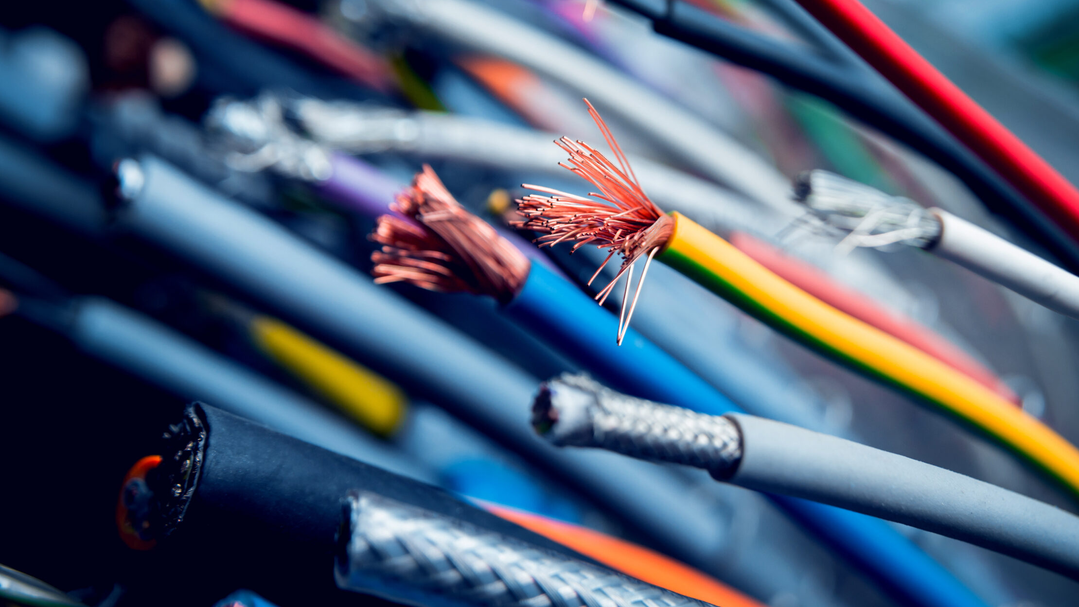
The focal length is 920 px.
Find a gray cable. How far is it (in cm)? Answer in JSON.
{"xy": [446, 373], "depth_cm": 11.0}
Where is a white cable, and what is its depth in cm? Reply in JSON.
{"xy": [548, 64], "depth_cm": 13.6}
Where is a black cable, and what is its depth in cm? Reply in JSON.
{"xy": [854, 102], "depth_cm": 10.4}
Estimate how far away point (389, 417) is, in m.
0.129
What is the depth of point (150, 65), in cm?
15.9
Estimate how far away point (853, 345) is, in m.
0.085
